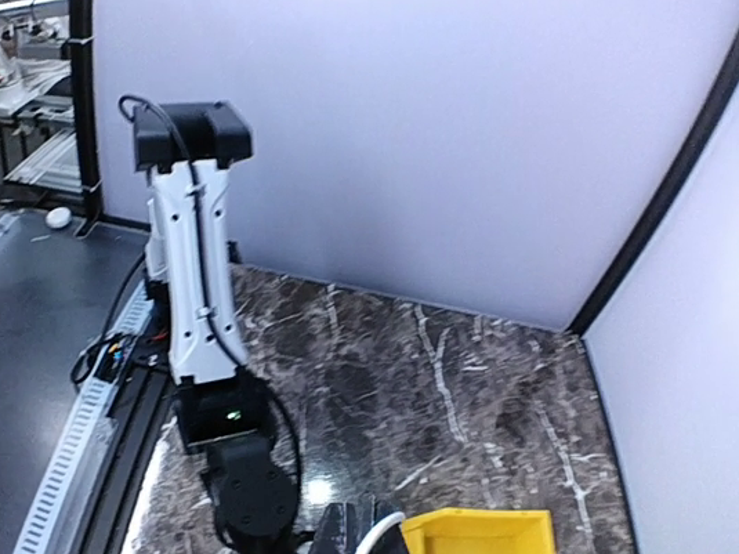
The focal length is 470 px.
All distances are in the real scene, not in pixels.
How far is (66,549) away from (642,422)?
2.812 feet

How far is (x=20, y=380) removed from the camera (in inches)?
20.94

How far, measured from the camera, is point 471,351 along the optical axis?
804 mm

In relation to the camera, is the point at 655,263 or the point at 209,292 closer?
the point at 209,292

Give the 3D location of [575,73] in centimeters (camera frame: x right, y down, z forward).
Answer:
(31.0, -30.4, 62.2)

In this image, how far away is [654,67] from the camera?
23.55 inches

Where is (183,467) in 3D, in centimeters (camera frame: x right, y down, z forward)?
(-23.2, 23.8, 52.8)

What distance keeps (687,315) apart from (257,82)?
2.499ft

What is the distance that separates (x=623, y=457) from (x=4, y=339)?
3.382 feet

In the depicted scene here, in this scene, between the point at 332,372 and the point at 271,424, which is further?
the point at 332,372

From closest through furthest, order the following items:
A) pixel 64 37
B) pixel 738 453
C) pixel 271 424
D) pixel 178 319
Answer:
pixel 178 319 < pixel 271 424 < pixel 738 453 < pixel 64 37

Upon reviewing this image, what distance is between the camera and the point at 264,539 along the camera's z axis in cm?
31.6

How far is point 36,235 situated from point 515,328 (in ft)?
3.079

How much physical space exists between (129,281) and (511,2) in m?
0.734

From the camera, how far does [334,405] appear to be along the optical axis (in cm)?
66.0

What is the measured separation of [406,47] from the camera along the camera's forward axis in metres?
0.616

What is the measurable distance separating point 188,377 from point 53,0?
30.96 inches

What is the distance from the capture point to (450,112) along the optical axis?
67.8 centimetres

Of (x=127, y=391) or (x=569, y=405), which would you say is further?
(x=569, y=405)

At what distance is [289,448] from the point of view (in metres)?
0.590

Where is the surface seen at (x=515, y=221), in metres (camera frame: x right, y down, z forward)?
(0.256, -0.097, 0.800)

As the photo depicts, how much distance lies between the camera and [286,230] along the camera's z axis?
0.828 meters

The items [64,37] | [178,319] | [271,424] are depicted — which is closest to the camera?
[178,319]
